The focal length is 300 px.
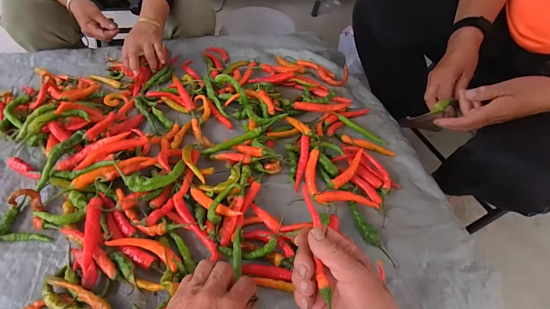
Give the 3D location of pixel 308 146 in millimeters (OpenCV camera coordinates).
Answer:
(57, -14, 516)

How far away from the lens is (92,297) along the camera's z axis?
328mm

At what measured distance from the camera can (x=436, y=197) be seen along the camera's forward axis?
49.7cm

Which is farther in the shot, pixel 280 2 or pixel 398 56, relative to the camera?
pixel 280 2

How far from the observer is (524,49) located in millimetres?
599

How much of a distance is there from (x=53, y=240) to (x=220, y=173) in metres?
0.24

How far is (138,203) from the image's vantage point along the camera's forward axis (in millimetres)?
422

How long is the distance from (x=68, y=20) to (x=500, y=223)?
1.37m

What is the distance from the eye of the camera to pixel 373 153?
1.852ft

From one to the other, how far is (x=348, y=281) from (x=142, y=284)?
24.0 centimetres

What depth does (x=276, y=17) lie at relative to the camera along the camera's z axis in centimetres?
115.9

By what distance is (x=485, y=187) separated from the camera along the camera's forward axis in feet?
1.68

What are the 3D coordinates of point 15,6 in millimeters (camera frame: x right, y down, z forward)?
(-579, -330, 670)

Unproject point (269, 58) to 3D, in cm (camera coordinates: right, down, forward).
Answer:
(-1.5, -25.1, 78.2)

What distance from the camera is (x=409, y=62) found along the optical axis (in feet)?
2.70

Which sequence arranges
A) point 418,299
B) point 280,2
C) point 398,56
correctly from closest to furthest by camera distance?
point 418,299, point 398,56, point 280,2

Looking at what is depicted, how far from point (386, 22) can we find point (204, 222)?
72.4 cm

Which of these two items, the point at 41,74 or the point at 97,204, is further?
the point at 41,74

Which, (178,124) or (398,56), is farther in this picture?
(398,56)

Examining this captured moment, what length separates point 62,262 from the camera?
386mm

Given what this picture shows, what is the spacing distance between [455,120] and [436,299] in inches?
10.76

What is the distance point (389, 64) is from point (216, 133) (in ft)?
1.83

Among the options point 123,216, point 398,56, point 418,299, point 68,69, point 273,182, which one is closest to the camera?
point 418,299
